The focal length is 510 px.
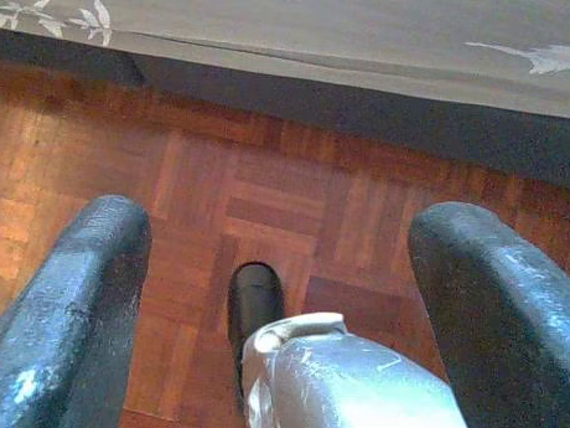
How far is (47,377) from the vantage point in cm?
5.3

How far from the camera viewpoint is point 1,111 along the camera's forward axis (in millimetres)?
647

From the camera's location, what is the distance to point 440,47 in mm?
347

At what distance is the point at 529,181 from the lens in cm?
71.5

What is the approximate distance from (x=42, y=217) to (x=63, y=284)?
0.66 m

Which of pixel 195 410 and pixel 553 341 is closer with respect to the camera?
pixel 553 341

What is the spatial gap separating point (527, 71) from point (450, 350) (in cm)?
32.5

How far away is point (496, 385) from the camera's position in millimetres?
76

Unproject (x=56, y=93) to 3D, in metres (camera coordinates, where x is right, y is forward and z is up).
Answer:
(-0.319, 0.651, 0.167)

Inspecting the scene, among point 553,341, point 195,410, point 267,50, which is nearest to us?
point 553,341

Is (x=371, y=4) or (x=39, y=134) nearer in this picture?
(x=371, y=4)

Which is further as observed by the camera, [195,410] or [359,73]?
[195,410]

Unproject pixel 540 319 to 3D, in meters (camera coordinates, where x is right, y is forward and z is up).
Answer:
(0.033, 0.067, -0.014)

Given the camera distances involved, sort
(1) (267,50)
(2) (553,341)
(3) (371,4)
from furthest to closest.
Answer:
(1) (267,50) > (3) (371,4) > (2) (553,341)

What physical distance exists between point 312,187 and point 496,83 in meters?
0.33

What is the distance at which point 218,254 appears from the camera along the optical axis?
0.66 meters

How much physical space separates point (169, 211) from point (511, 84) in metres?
0.44

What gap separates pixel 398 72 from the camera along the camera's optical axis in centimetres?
39.0

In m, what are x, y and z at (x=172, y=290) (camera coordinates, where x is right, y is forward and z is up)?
(-0.153, 0.654, -0.103)

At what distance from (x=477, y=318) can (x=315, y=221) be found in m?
0.60

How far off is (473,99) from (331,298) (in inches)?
13.72

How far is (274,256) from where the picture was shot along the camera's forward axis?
668 mm

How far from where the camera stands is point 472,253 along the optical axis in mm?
83
